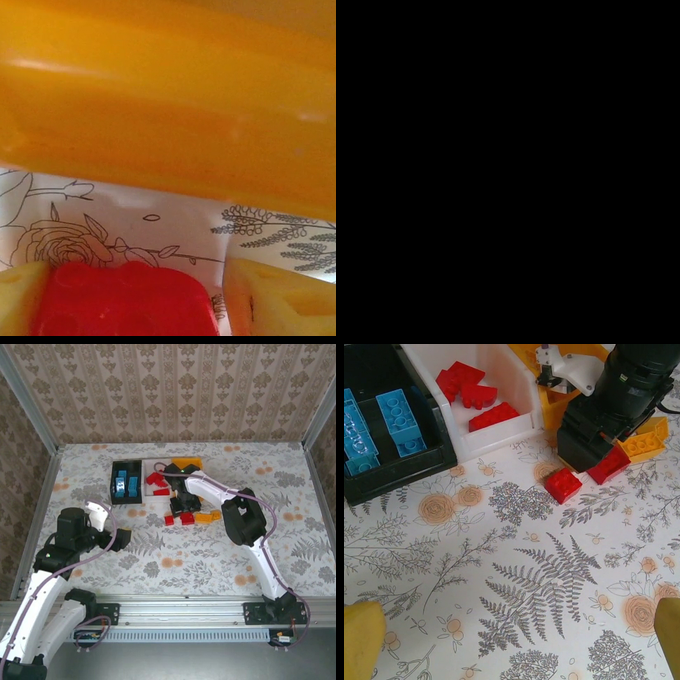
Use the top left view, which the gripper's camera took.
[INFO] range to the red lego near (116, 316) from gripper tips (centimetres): 1.8
